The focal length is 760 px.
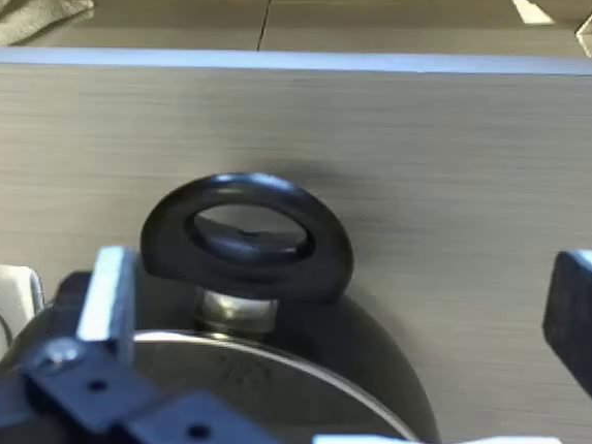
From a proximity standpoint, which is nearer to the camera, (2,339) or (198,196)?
(198,196)

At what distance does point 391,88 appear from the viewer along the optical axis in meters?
0.36

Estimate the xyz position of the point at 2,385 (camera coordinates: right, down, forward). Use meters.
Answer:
(-0.045, 0.025, 0.112)

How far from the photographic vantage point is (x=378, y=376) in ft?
1.08

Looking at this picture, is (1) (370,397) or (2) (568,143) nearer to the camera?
(1) (370,397)

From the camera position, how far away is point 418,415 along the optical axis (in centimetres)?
33.9

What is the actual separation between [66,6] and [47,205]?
0.32m

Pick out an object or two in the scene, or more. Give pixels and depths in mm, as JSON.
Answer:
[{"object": "lid", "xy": [241, 388], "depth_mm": 302}, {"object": "pot", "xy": [383, 369], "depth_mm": 340}]

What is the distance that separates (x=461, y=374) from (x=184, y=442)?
361 millimetres

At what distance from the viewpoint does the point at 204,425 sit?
0.304 ft

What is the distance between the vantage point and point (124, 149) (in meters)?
0.38

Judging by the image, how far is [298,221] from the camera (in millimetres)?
274

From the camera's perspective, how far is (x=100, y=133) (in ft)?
1.23

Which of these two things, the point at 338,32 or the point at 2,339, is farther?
the point at 338,32

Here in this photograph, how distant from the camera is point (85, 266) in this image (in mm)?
410

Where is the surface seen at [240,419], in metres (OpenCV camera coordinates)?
(-0.007, 0.025, 0.095)

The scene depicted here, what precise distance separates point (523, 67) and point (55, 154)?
9.16 inches

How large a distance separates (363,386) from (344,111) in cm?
13.2
